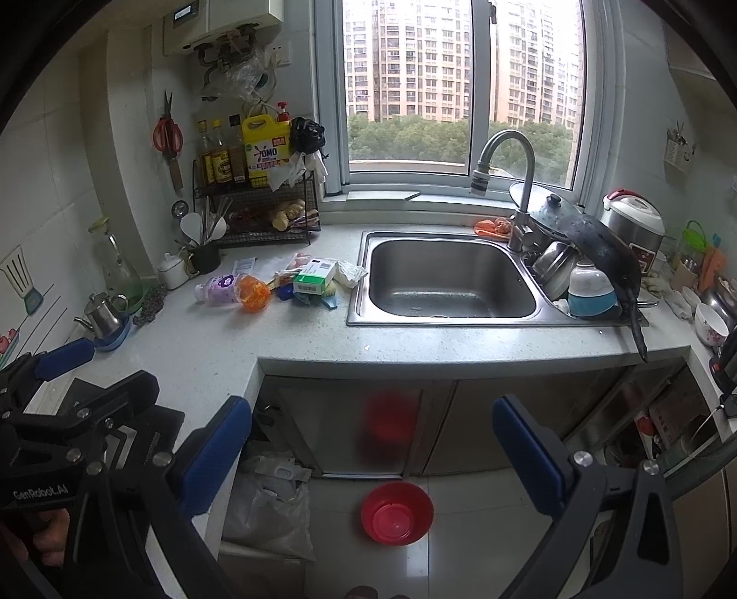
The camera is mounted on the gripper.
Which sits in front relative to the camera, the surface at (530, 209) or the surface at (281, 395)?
The surface at (281, 395) is closer to the camera.
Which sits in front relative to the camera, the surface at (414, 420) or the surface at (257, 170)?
The surface at (414, 420) is closer to the camera.
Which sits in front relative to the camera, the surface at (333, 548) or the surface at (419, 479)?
The surface at (333, 548) is closer to the camera.
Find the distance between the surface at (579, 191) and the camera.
It's about 855 millimetres away.
